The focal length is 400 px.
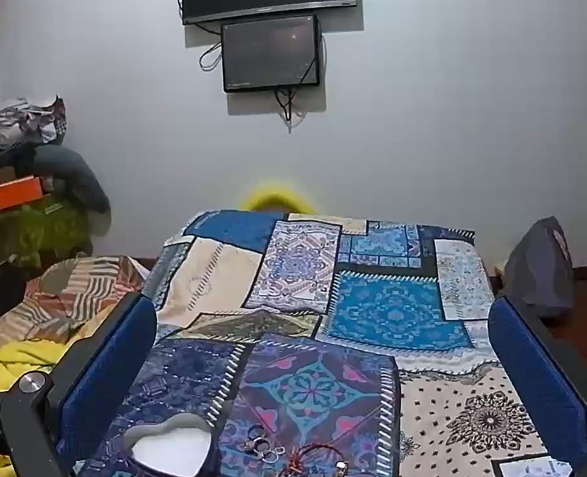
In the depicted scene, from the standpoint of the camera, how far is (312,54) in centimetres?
139.8

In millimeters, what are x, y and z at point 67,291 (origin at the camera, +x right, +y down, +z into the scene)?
(-725, 190, 1124)

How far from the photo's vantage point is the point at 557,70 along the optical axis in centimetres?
130.6

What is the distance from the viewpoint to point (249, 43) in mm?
1417

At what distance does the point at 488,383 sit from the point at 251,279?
560 mm

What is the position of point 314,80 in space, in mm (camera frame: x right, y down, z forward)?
(75, -604, 1437)

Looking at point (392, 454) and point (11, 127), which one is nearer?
point (392, 454)

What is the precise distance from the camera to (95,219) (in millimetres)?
1894

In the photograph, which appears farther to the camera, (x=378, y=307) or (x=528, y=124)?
(x=528, y=124)

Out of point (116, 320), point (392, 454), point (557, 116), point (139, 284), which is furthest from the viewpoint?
point (557, 116)

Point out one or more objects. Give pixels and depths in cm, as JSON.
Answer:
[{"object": "purple heart-shaped tin box", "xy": [171, 460], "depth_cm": 34.5}]

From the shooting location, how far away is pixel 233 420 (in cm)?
43.6

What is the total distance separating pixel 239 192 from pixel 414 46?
966mm

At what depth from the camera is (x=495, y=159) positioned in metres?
1.50

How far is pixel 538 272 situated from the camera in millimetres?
1376

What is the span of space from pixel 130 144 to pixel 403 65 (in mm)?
1272

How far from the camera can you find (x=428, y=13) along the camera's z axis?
1.33 metres

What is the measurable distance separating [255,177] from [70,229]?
3.124 ft
